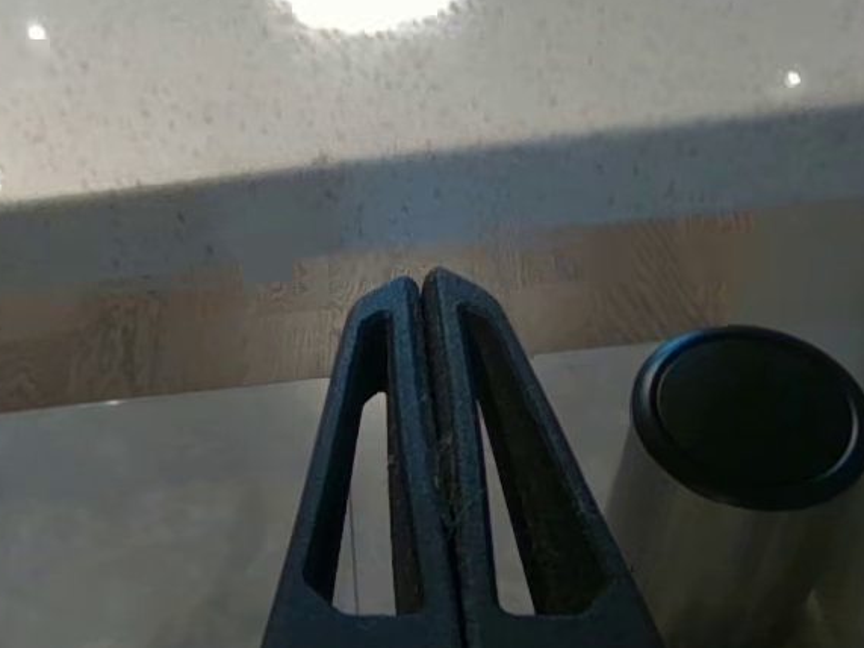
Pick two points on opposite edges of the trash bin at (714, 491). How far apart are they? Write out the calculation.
Real size: about 18.4 cm
Endpoints: (622, 451), (827, 541)
Size in the image = sqrt((827 - 622)^2 + (541 - 451)^2) = 224 px
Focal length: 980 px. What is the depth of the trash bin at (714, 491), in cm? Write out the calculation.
Distance from the camera = focal length * real size / size in the image = 980 * 18.4 / 224 = 80.5 cm
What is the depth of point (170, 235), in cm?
30.5
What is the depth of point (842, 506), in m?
0.818
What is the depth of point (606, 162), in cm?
29.4
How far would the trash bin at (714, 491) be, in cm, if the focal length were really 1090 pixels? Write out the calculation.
Distance from the camera = focal length * real size / size in the image = 1090 * 18.4 / 224 = 89.5 cm
